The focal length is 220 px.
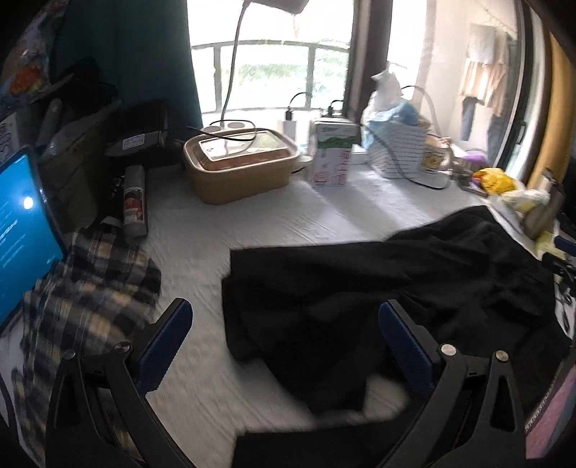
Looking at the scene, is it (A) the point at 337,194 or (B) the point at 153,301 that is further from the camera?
(A) the point at 337,194

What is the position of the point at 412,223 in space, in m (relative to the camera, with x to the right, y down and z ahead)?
(0.187, -0.021, 0.288)

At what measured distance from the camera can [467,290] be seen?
0.179 meters

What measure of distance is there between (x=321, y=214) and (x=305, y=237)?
0.048m

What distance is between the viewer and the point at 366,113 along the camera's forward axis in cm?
36.8

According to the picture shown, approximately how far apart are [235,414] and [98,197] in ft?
0.919

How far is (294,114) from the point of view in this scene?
1.147ft

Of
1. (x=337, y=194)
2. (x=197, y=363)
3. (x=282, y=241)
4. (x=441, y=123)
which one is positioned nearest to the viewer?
(x=197, y=363)

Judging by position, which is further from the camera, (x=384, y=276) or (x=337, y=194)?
(x=337, y=194)

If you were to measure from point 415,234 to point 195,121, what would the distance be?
36.3 cm

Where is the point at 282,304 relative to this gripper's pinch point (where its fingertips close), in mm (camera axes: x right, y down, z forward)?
(-2, 20, 48)

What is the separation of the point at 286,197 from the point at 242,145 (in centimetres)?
9.8

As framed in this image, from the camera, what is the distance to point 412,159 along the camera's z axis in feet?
1.134

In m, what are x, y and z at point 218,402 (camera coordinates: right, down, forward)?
(-0.046, 0.115, 0.119)

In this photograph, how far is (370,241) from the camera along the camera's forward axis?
0.776 ft

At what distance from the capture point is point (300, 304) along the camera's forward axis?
0.587 feet

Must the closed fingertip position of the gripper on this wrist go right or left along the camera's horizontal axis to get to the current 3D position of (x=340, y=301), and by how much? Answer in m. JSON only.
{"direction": "right", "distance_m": 0.046}

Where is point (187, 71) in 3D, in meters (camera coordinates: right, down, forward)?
(-0.142, -0.243, 0.233)

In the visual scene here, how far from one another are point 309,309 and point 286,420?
0.091 metres

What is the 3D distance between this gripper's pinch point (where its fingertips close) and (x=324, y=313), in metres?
0.054

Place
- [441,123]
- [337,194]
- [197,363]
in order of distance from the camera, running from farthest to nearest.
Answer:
[441,123] > [337,194] > [197,363]

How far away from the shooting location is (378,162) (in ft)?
1.208

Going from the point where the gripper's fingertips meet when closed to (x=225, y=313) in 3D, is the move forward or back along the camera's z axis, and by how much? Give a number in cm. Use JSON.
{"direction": "forward", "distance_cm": 4.0}

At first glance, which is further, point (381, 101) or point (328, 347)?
point (381, 101)

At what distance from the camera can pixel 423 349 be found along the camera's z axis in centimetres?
6.2

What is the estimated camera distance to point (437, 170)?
379mm

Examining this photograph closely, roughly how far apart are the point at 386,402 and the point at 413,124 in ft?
1.283
